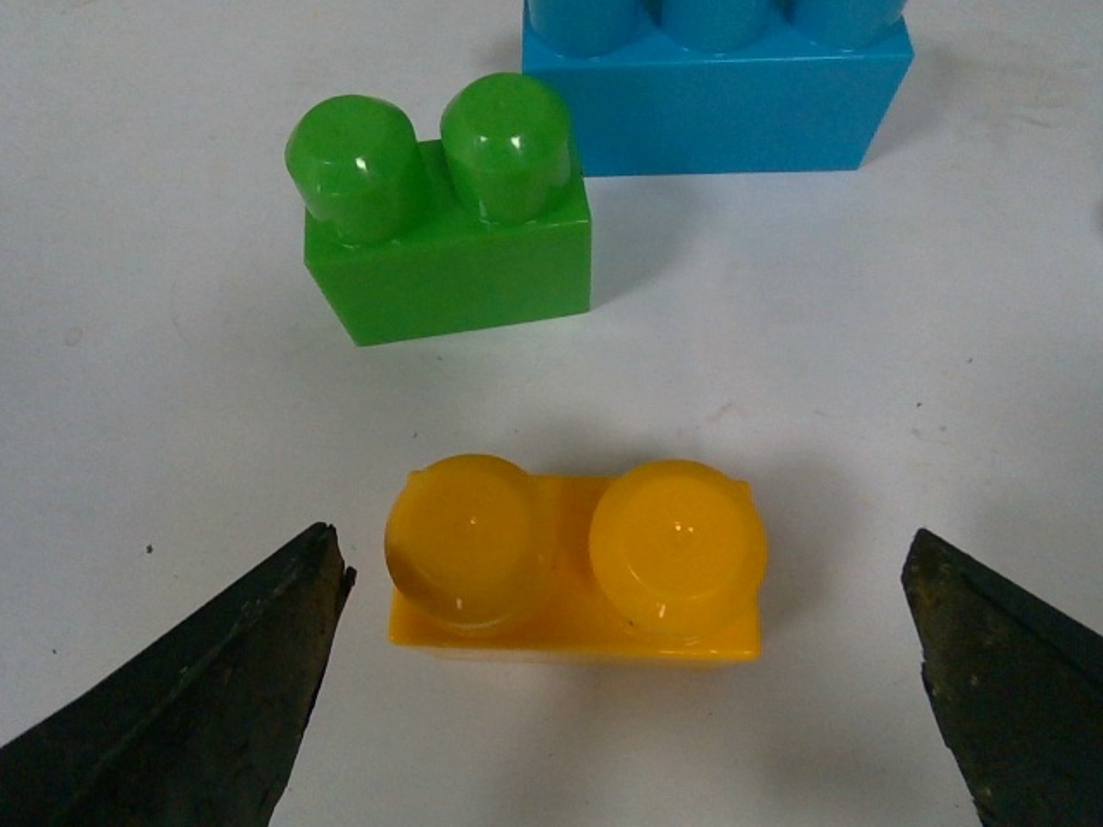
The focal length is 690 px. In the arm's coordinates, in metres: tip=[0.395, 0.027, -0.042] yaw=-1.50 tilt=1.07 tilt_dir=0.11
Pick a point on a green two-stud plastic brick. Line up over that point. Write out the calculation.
Green two-stud plastic brick: pixel (450, 233)
Spot straight below the gripper: (619, 548)
Offset right in the picture ≈ -0.032 m
Offset up in the picture ≈ 0.072 m
Picture right, in the arm's axes = (cos(yaw), sin(yaw)) = (cos(-1.50), sin(-1.50)) = (0.071, -0.997)
Picture up, in the arm's axes = (-sin(yaw), cos(yaw)) = (0.997, 0.071)
Move = offset right × picture right + offset up × picture up = -0.032 × (0.071, -0.997) + 0.072 × (0.997, 0.071) = (0.070, 0.037) m
New position = tip + move = (0.395, 0.027) + (0.070, 0.037) = (0.465, 0.064) m
Length of the move = √(0.070² + 0.037²) = 0.079 m
Already lined up (within 0.02 m)? 0.079 ≥ 0.02, so no
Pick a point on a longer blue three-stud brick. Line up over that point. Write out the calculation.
Longer blue three-stud brick: pixel (716, 88)
Spot straight below the gripper: (619, 548)
Offset right in the picture ≈ 0.031 m
Offset up in the picture ≈ 0.124 m
Picture right, in the arm's axes = (cos(yaw), sin(yaw)) = (cos(-1.50), sin(-1.50)) = (0.071, -0.997)
Picture up, in the arm's axes = (-sin(yaw), cos(yaw)) = (0.997, 0.071)
Move = offset right × picture right + offset up × picture up = 0.031 × (0.071, -0.997) + 0.124 × (0.997, 0.071) = (0.126, -0.022) m
New position = tip + move = (0.395, 0.027) + (0.126, -0.022) = (0.521, 0.005) m
Length of the move = √(0.126² + (-0.022)²) = 0.128 m
Already lined up (within 0.02 m)? 0.128 ≥ 0.02, so no
